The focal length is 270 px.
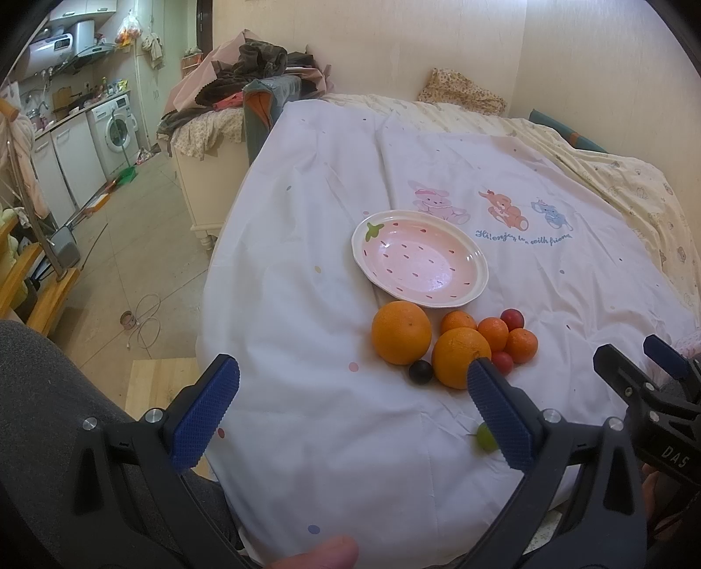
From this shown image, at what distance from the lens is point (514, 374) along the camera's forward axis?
0.246m

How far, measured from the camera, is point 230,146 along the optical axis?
725mm

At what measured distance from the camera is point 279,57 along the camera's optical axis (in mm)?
663

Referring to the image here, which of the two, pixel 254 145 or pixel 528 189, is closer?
pixel 254 145

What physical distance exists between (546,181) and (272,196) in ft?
2.781

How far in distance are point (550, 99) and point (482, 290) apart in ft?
6.074

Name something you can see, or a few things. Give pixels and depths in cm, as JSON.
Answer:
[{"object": "floor", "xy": [132, 263], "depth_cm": 99.2}]

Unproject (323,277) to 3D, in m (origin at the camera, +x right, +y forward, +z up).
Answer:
(-0.033, 0.315, 0.004)

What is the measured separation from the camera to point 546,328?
0.300 m

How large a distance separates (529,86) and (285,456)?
2239 mm

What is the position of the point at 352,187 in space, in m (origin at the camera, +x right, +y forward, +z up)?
(0.001, 0.491, 0.177)

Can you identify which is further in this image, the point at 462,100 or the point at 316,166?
the point at 462,100

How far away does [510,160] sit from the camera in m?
0.742

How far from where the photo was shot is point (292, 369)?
0.233 metres

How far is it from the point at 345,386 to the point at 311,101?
794 mm

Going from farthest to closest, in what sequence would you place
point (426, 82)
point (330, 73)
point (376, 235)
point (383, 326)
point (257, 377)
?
point (426, 82), point (330, 73), point (376, 235), point (383, 326), point (257, 377)

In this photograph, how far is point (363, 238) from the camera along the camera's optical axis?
380 mm

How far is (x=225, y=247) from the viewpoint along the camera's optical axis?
371 millimetres
